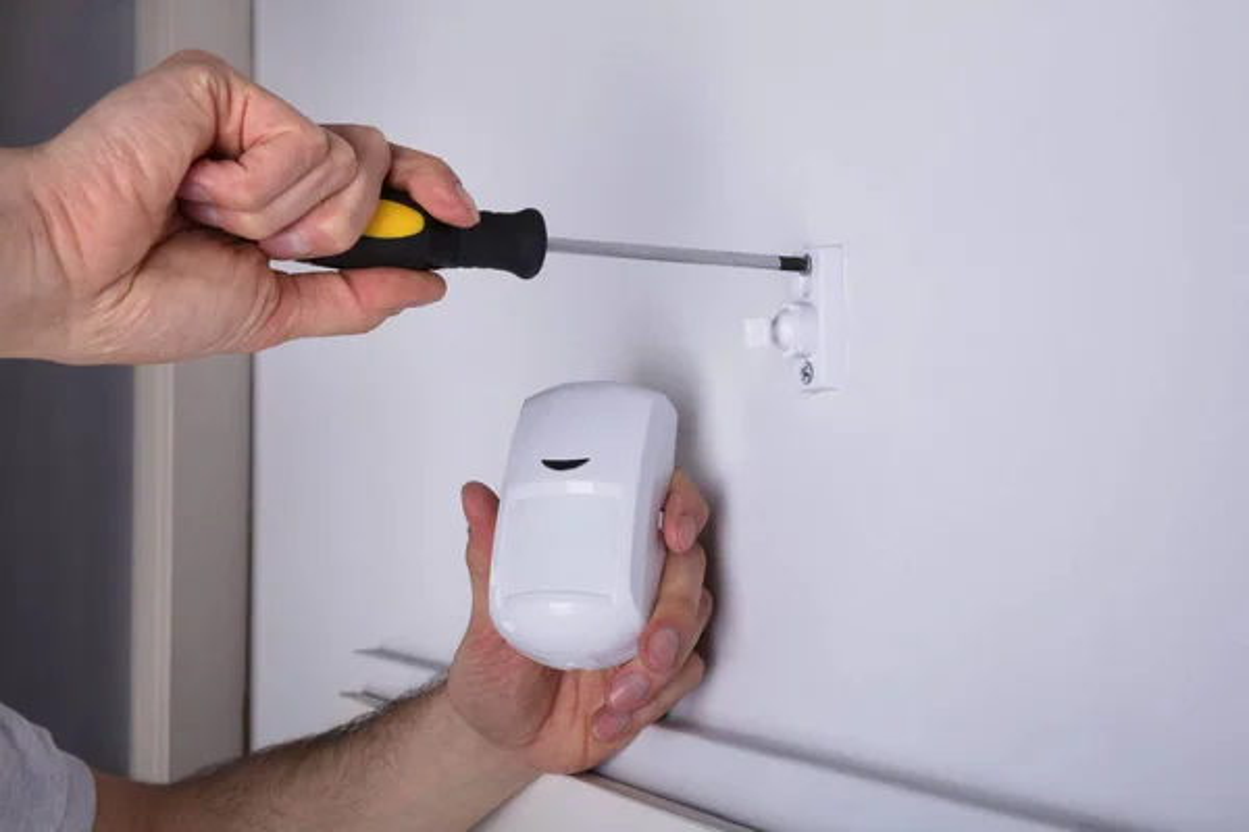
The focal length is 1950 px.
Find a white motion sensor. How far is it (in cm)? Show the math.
Pixel: (581, 523)
Edges: (556, 666), (606, 381)
Size in the image = √((606 − 556)² + (666 − 381)²) = 289 px
Real size ≈ 11.0 cm
Depth = focal length × real size ÷ size in the image = 1950 × 11.0 ÷ 289 = 74.2 cm
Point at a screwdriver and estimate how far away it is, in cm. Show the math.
Pixel: (506, 246)
Edges: (315, 258), (806, 263)
Size in the image = √((806 − 315)² + (263 − 258)²) = 491 px
Real size ≈ 17.0 cm
Depth = focal length × real size ÷ size in the image = 1950 × 17.0 ÷ 491 = 67.5 cm
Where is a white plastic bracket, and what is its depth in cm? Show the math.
Pixel: (810, 325)
Edges: (800, 390), (823, 246)
Size in the image = √((823 − 800)² + (390 − 246)²) = 146 px
Real size ≈ 5.6 cm
Depth = focal length × real size ÷ size in the image = 1950 × 5.6 ÷ 146 = 74.8 cm
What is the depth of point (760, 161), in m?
0.791
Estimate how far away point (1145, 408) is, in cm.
65.8
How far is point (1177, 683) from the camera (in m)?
0.650
